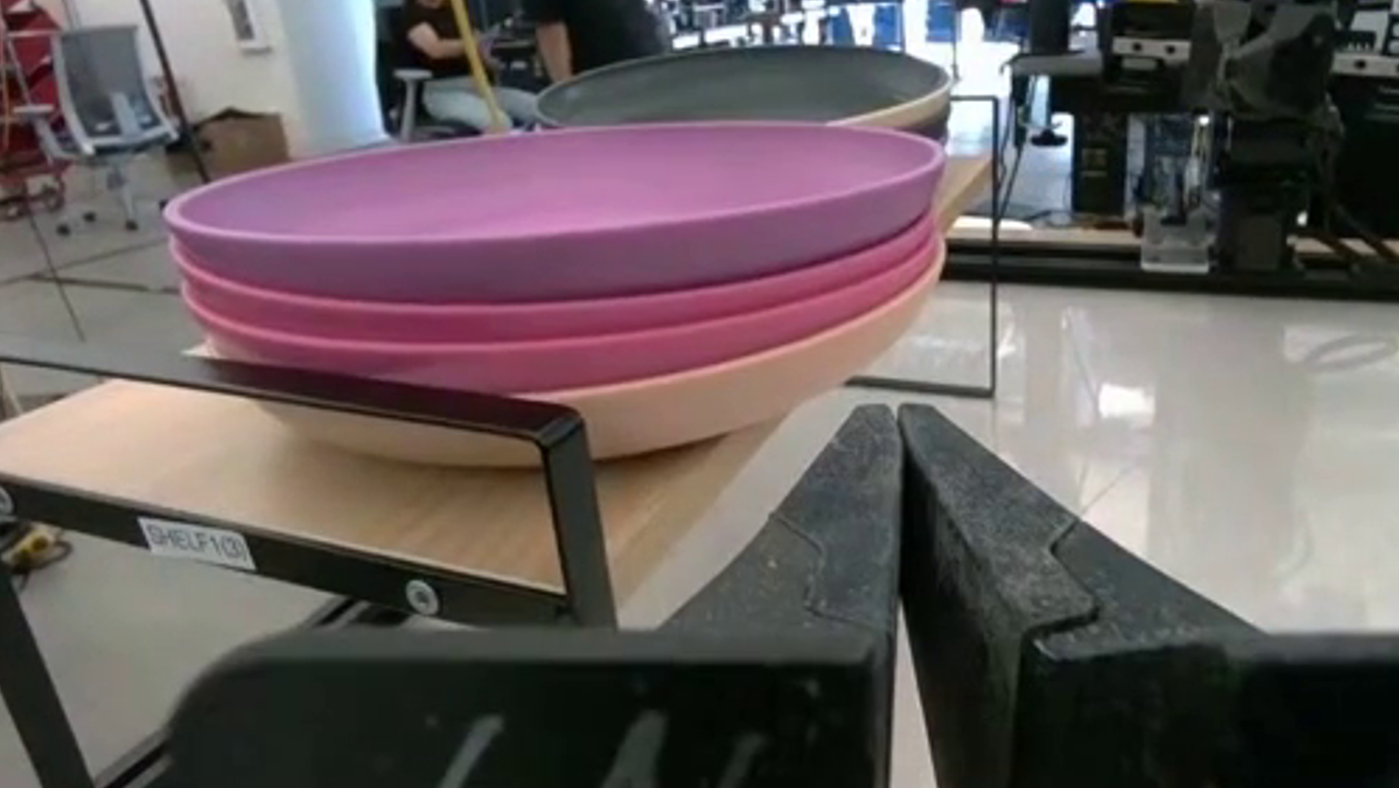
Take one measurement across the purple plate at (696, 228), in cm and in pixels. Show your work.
Real span ≈ 15.8 cm
Edges: (176, 237), (932, 194)
Apparent span = sqrt((932 - 176)^2 + (237 - 194)^2) = 757 px
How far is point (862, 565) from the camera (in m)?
0.07
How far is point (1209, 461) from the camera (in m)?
0.48
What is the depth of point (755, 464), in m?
0.51
